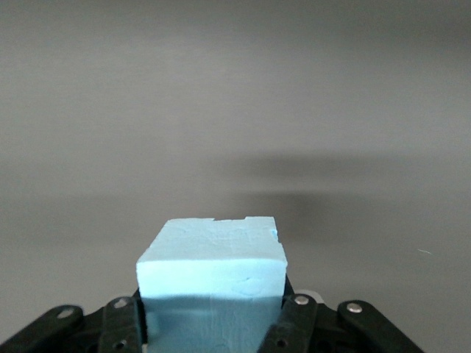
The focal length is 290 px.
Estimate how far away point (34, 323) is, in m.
0.101
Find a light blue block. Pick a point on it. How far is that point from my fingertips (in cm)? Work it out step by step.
Where the fingertips would meet: pixel (219, 287), depth ≈ 16.4 cm
Light blue block: pixel (211, 275), depth ≈ 10.9 cm
Forward = object depth - fingertip depth = 10.9 - 16.4 = -5.5 cm
Right of the fingertips ≈ 0.0 cm
Down from the fingertips ≈ -2.6 cm
Total distance = sqrt(forward^2 + right^2 + down^2) = sqrt((-5.5)^2 + 0.0^2 + (-2.6)^2) = 6.1 cm
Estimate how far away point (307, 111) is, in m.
0.354
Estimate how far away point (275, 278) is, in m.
0.111
